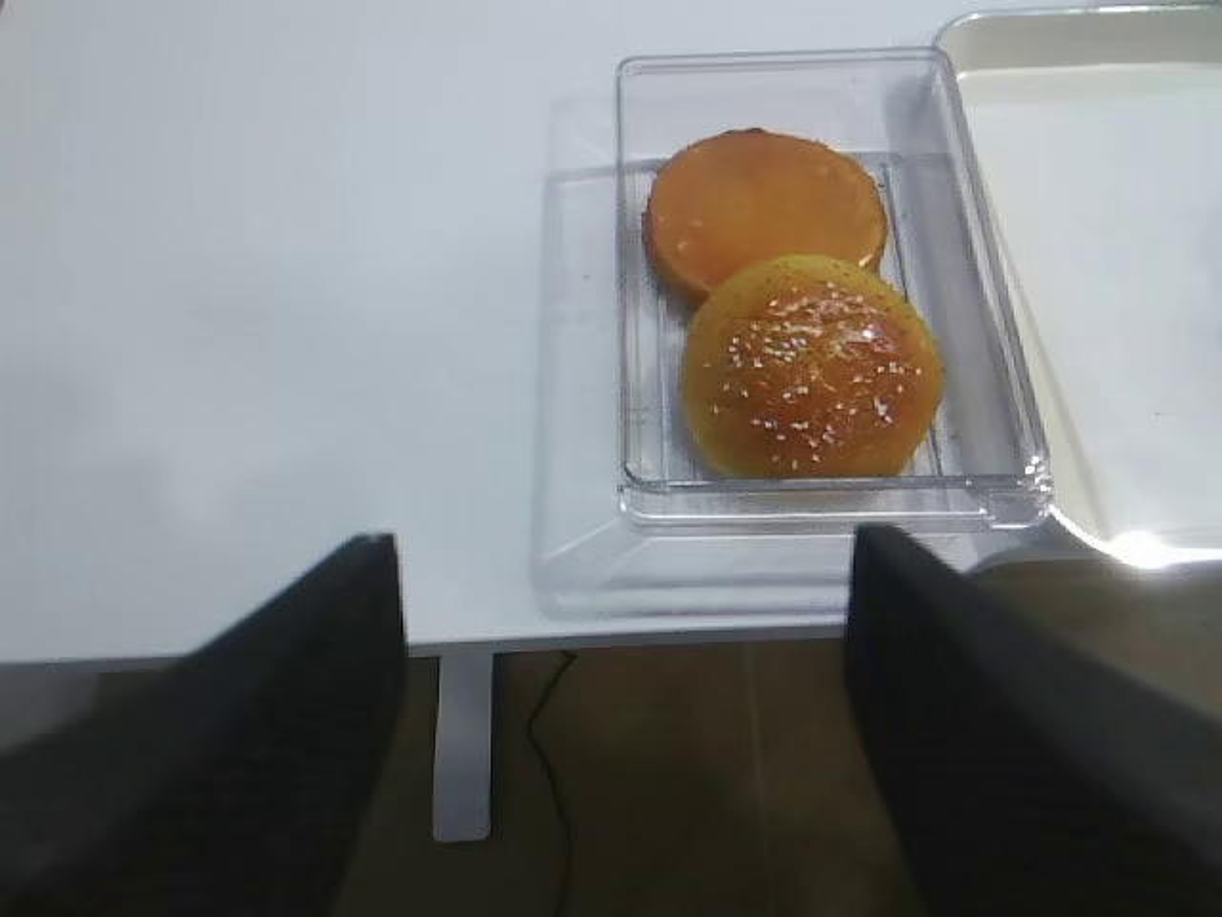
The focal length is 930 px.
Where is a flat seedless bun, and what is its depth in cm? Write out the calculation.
Pixel: (764, 209)
Opposite edges: (646, 231), (875, 181)
Size in the image = √((875 - 646)² + (231 - 181)²) = 234 px
True size ≈ 9.6 cm
Depth = focal length × true size / size in the image = 930 × 9.6 / 234 = 38.2 cm
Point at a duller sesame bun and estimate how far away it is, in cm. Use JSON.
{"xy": [812, 369], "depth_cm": 29.8}
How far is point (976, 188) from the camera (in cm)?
37.7
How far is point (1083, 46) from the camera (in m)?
0.424
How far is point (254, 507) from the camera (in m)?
0.350
